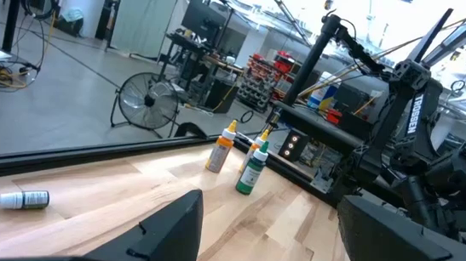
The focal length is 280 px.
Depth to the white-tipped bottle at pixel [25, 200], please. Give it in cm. 29.6 centimeters.
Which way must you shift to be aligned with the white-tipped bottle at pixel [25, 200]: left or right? I'm going with left.
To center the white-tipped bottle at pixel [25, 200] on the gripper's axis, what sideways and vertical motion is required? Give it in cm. Shift 25.2 centimeters left and 9.1 centimeters down.
